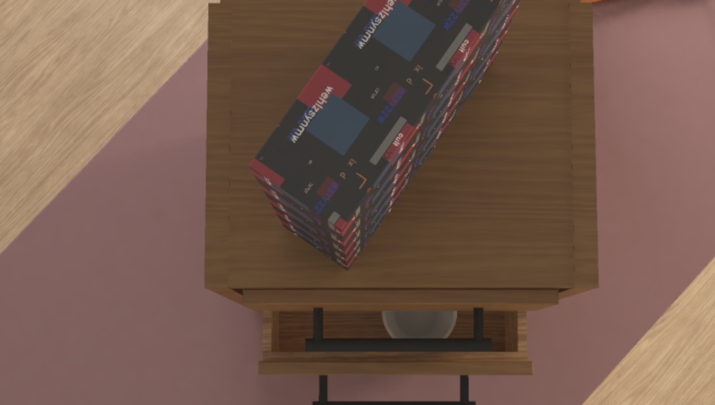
[request] How far off is the box at (375, 116) from whoever took this picture in feet?
[reply] 2.2 feet
[request] So which is further, the spot at pixel (557, 12) or the spot at pixel (647, 393)?
[reply] the spot at pixel (647, 393)
[request] what's the real distance the box at (375, 116) to the spot at pixel (429, 128)
[feet]
[reply] 0.4 feet
[request] How far is the spot at pixel (218, 82) from where the picture was taken in feet?
[reply] 3.2 feet
[request] If I'm looking through this camera, how far away is the spot at pixel (148, 143) in feet?
[reply] 4.8 feet
[request] is the spot at pixel (429, 128) more distant from the lens than the spot at pixel (147, 253)
Return a boolean.
[reply] false
[request] I want to know how far the spot at pixel (67, 121) is from the camera. [feet]
[reply] 7.3 feet
